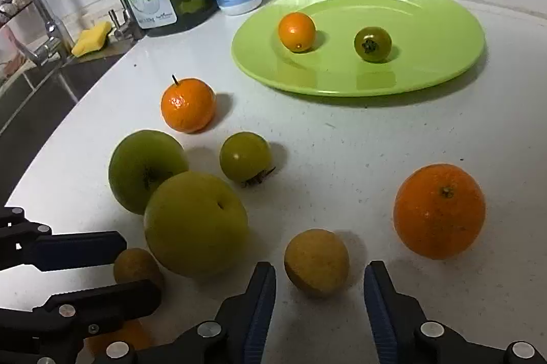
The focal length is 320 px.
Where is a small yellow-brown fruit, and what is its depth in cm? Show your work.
Position in the image: (316, 262)
Edge pixels: (311, 229), (323, 298)
Size in the image = √((323 - 311)² + (298 - 229)²) = 70 px
True size ≈ 3.0 cm
Distance = focal length × true size / size in the image = 320 × 3.0 / 70 = 13.7 cm
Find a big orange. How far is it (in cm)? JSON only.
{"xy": [439, 211], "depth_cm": 12.0}
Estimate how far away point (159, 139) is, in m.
0.157
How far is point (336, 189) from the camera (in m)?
0.172
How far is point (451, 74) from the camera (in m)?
0.189
